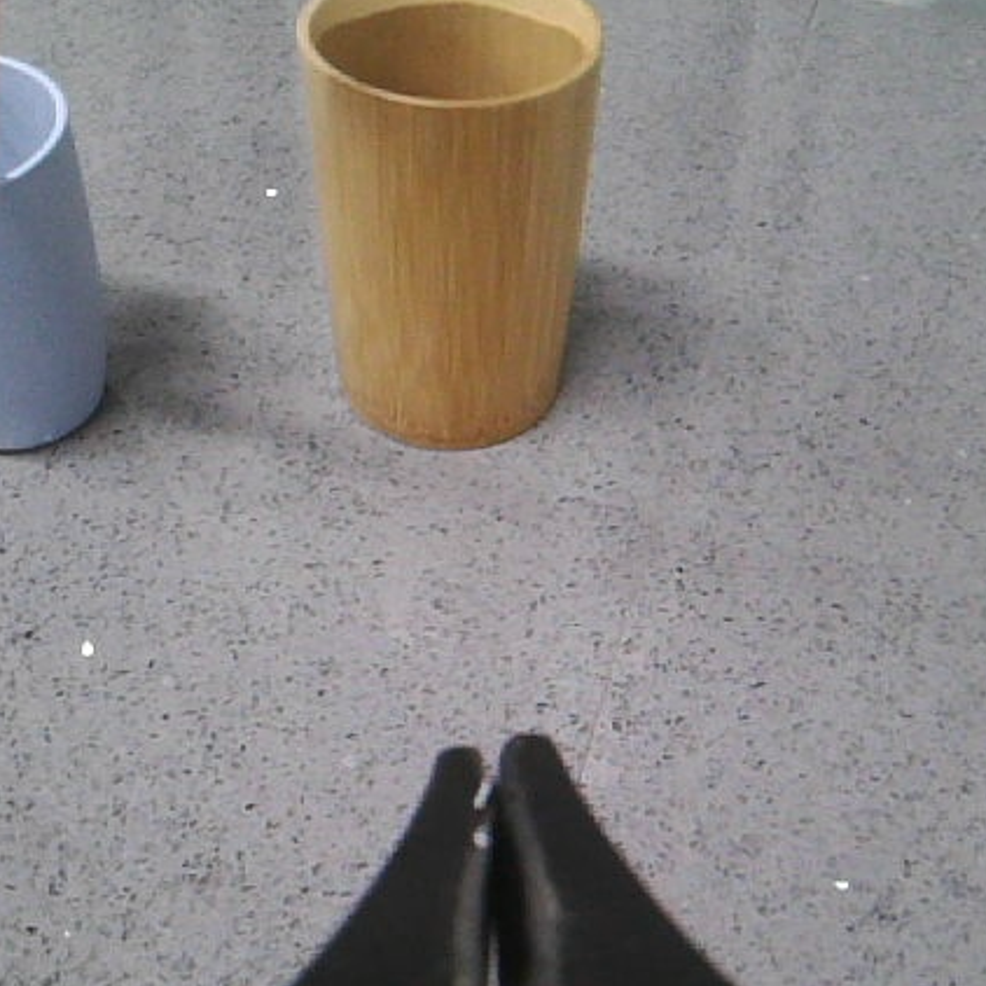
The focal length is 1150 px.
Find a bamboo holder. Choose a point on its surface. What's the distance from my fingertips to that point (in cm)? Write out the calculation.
Where the fingertips would meet: at (522, 830), depth ~ 11.7 cm
Bamboo holder: at (431, 295), depth ~ 33.3 cm
Ahead = object depth - fingertip depth = 33.3 - 11.7 = 21.6 cm
Right of the fingertips ~ -2.1 cm
Down from the fingertips ~ -9.5 cm
Distance = sqrt(ahead**2 + right**2 + down**2) = sqrt(21.6**2 + (-2.1)**2 + (-9.5)**2) = 23.7 cm
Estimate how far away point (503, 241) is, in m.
0.318
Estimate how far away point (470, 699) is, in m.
0.330
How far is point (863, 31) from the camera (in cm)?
58.1
